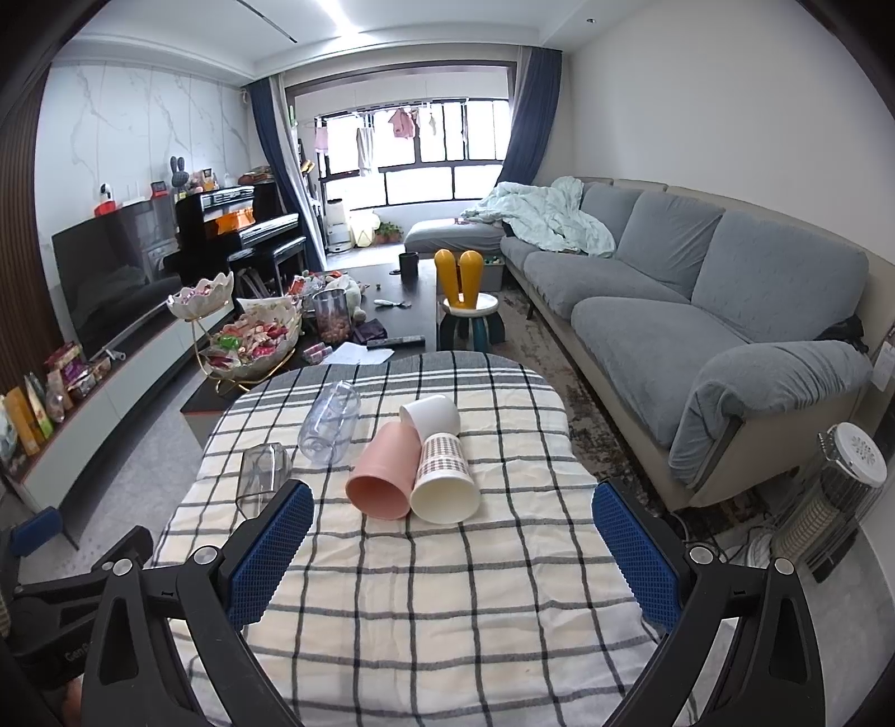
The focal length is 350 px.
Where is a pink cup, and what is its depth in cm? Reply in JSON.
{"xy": [384, 498], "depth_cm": 36.9}
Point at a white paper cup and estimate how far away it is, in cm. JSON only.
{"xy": [433, 415], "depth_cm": 43.0}
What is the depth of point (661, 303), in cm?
110.5
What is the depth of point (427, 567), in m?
0.314
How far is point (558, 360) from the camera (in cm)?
157.8
